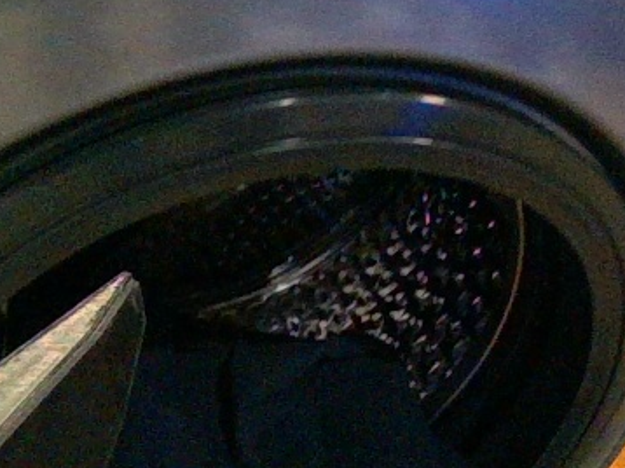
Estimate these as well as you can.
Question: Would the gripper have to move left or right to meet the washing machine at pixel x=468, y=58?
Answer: Right, as far as I can tell.

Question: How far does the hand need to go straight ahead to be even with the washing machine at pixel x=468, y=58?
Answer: About 4.4 in along the axis.

